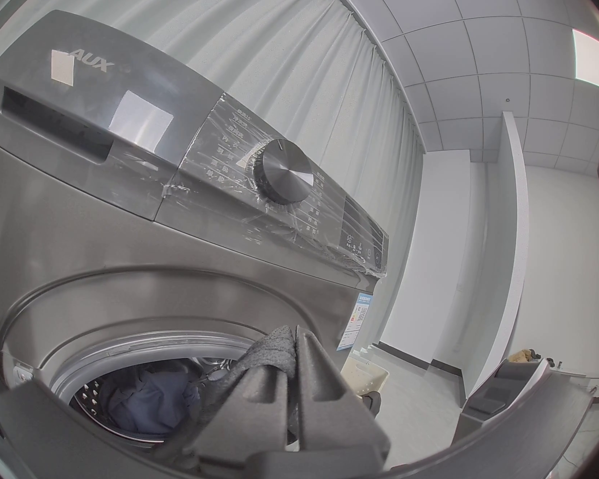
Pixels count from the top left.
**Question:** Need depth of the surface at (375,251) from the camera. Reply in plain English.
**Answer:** The surface at (375,251) lies at roughly 33 centimeters from the camera.

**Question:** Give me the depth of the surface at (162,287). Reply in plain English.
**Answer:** From the viewpoint of this photo, the surface at (162,287) is 13 centimeters away.

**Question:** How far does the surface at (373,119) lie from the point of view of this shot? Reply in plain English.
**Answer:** Along the camera's viewing axis, the surface at (373,119) is 129 centimeters out.

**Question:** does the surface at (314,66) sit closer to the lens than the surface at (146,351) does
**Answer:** No

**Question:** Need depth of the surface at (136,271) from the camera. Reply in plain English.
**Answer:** The estimated depth of the surface at (136,271) from the camera is 11 centimeters.

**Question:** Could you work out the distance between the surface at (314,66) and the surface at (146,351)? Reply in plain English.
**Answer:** The surface at (314,66) and the surface at (146,351) sit about 131 centimeters from each other.

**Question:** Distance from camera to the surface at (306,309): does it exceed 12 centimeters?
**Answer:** Yes

